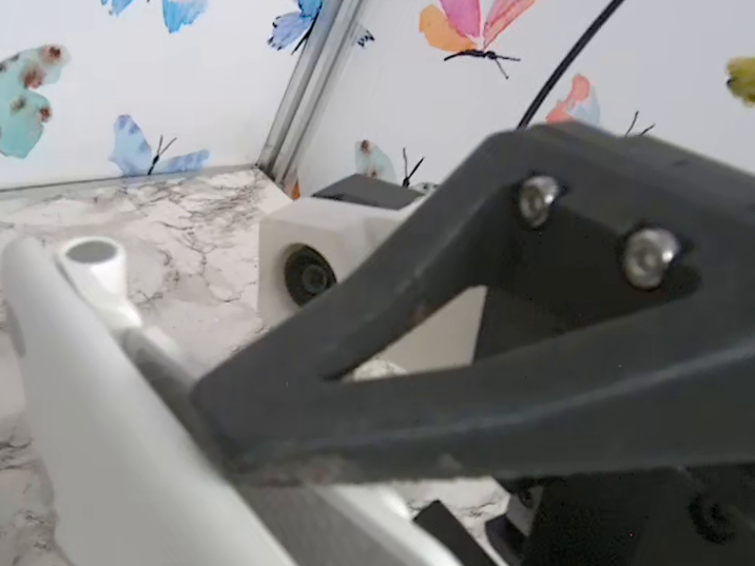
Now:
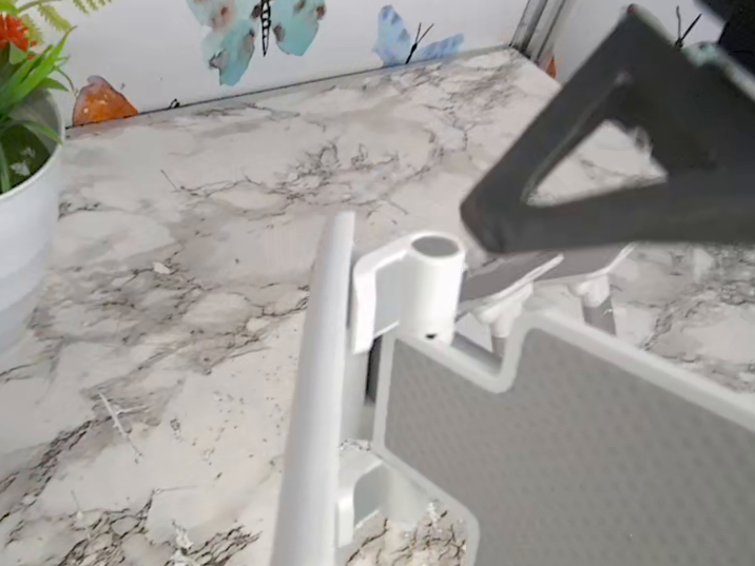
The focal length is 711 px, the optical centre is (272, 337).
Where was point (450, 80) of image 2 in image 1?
[192, 198]
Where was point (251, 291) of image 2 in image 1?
out of view
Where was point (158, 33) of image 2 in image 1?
out of view
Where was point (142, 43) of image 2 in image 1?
out of view
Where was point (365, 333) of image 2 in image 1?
moved
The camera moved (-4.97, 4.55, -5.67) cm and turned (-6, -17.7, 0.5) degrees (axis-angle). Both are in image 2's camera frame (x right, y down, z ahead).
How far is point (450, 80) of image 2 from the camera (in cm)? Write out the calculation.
Same point in image 1: (192, 198)
Lens distortion: small, but non-square pixels can throw off triangulation
Estimated depth ≈ 71.6 cm
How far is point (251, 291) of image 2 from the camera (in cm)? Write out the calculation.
Same point in image 1: out of view, so can't triangulate
Estimated depth ≈ 47.7 cm
